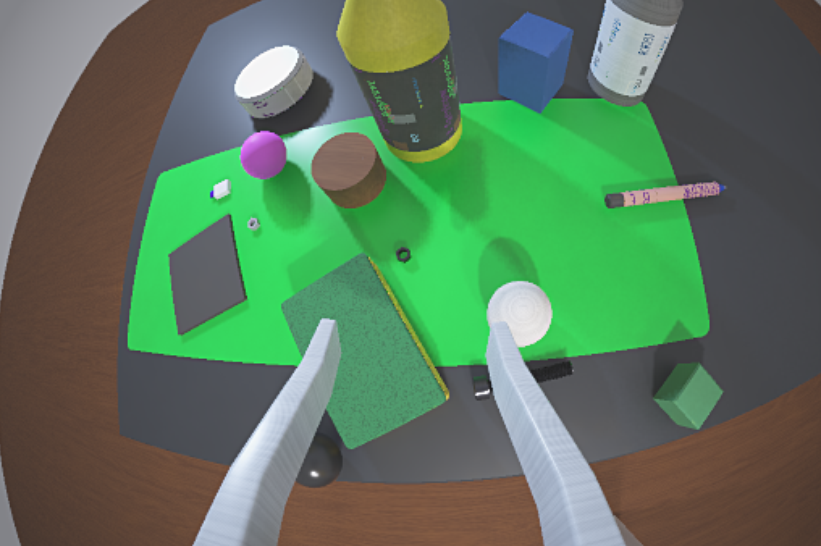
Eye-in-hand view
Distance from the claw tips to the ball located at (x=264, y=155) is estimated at 0.207 m.
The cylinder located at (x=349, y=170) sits 0.145 m from the gripper's fingertips.
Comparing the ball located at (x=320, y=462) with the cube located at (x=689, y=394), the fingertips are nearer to the ball.
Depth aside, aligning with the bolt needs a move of 0.078 m right and 0.057 m down.
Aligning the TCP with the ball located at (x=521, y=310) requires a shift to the right.
